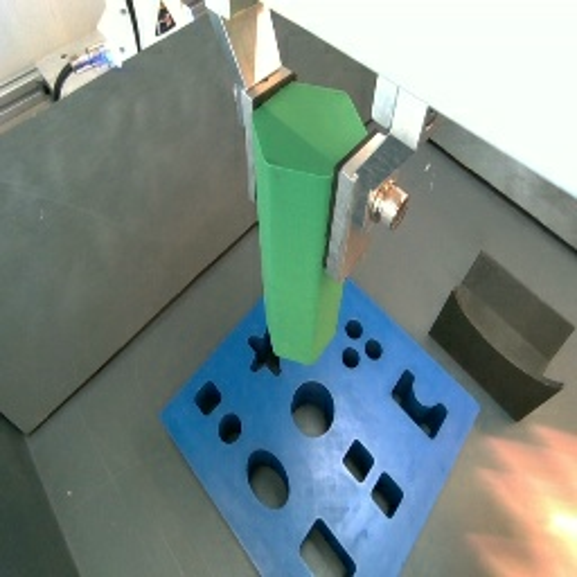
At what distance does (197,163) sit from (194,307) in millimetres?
138

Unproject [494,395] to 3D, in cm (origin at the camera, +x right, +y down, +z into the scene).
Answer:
(24.3, 8.9, 39.9)

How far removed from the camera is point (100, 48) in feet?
1.936

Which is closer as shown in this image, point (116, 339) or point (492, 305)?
point (116, 339)

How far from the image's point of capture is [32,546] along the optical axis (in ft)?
0.998

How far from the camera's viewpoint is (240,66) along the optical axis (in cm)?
12.9

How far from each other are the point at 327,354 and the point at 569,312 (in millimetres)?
335

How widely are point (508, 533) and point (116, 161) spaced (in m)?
0.505

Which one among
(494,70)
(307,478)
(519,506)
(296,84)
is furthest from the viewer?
(519,506)

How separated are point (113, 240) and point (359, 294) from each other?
28.4 centimetres

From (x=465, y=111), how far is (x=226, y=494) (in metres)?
0.304

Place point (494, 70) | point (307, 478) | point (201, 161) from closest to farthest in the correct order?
1. point (494, 70)
2. point (307, 478)
3. point (201, 161)

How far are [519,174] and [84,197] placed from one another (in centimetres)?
61.2

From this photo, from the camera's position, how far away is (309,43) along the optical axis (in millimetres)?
516

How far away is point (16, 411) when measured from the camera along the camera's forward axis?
0.365 meters

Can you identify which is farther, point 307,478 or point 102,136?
point 102,136

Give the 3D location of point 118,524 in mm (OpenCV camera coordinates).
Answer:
(-162, 173, 346)

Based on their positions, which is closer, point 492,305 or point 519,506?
point 519,506

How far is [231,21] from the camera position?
0.399 ft

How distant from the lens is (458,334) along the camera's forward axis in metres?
0.400

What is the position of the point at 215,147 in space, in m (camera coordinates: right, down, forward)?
(-0.086, -0.140, 0.458)

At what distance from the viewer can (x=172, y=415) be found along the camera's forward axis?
1.122 feet

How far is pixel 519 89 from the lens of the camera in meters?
0.064
